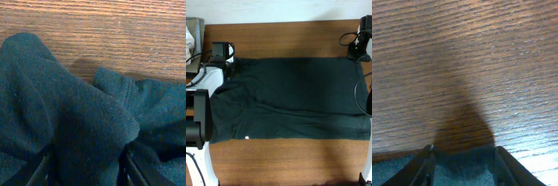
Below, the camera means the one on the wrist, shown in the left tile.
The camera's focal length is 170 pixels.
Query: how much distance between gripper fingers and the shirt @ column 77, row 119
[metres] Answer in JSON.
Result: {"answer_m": 0.022}
